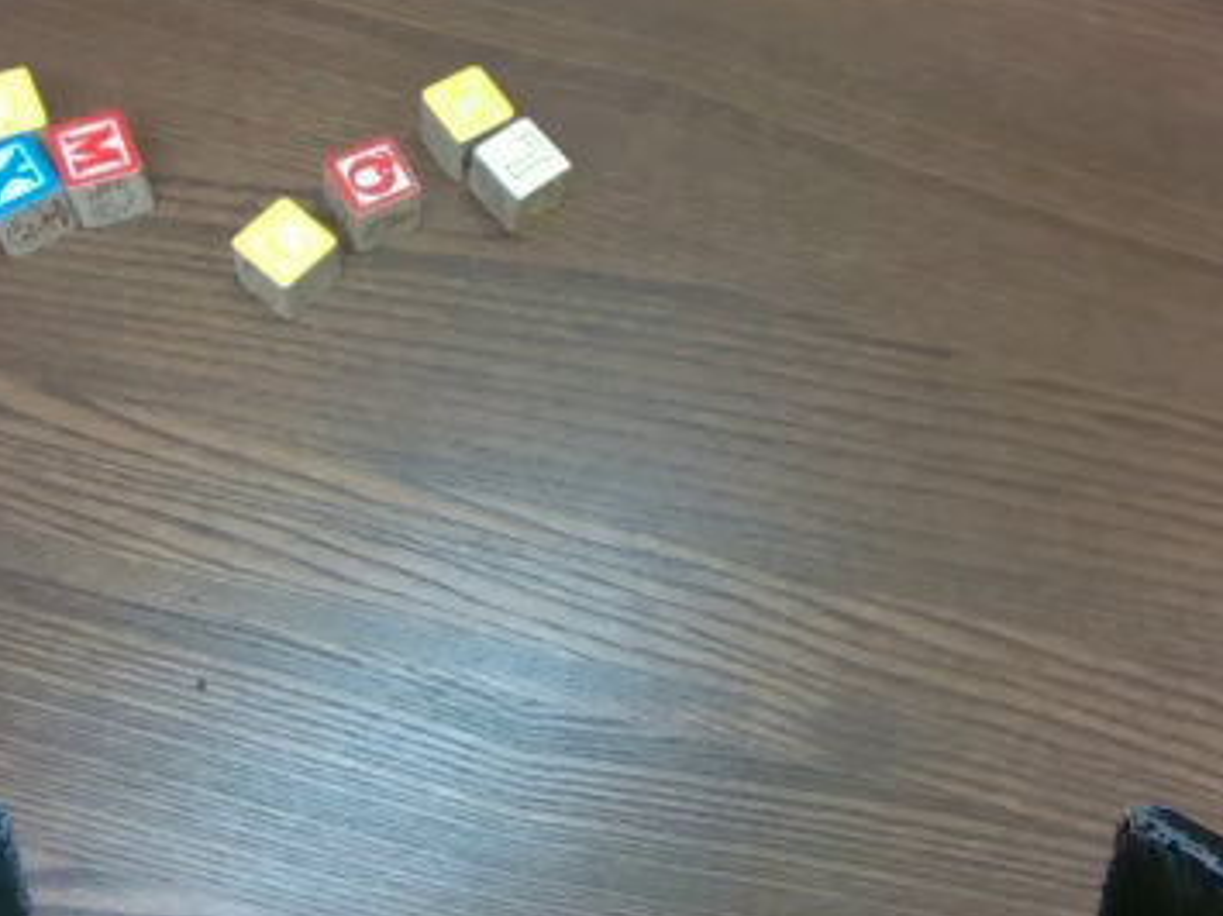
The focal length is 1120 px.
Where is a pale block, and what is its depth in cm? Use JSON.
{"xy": [521, 170], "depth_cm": 45.9}
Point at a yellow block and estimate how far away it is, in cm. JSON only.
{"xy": [1, 105], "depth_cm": 43.8}
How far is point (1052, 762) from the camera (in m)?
0.431
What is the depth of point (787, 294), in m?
0.489
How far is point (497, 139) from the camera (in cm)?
46.3
